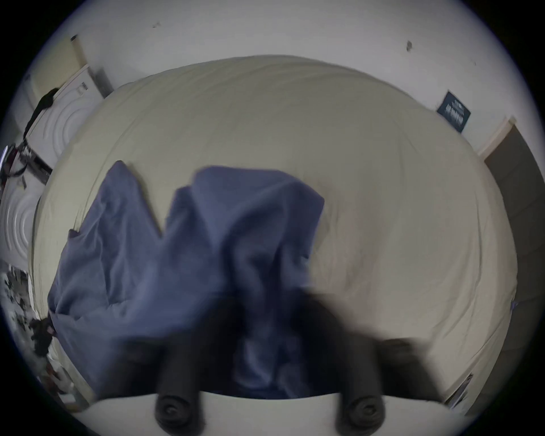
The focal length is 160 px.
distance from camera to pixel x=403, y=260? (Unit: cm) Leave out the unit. 12.0
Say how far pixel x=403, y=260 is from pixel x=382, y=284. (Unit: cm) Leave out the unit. 3.5
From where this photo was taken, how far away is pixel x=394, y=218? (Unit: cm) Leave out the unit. 13.4
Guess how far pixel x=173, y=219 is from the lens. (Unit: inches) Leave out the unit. 4.7
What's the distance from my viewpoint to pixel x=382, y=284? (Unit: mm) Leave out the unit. 114
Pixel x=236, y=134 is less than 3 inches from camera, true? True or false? False
